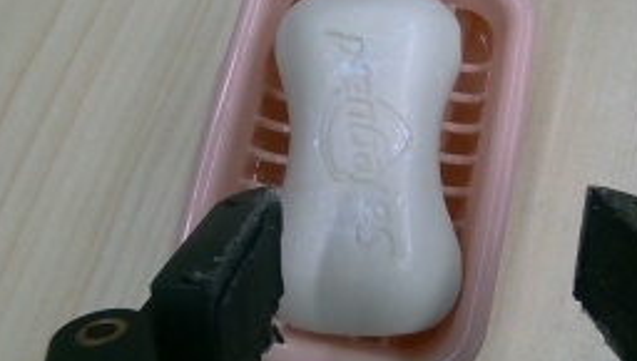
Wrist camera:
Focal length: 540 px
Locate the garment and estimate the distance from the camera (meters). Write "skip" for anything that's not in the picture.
skip
Distance from the surface at (384, 128) to the surface at (304, 250)? Measure in meters.
~0.035 metres.
How far from the camera would you say the pink dish near (506, 43) is? Measure in meters. Write "skip" for anything that's not in the picture.
~0.147 metres.
